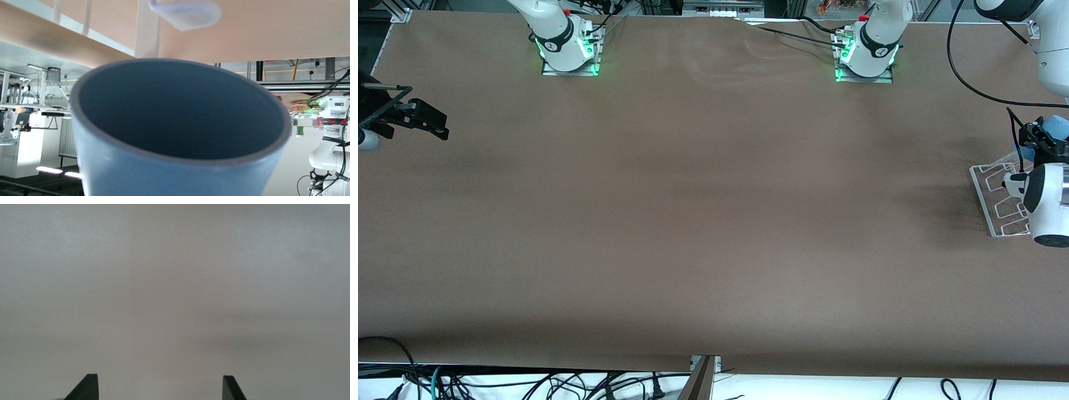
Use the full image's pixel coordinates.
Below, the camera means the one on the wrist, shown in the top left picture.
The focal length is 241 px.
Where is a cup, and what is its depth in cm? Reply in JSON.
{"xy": [177, 161], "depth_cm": 6.4}
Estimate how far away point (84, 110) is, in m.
0.090
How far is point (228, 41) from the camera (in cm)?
55.6
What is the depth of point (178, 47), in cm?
62.1
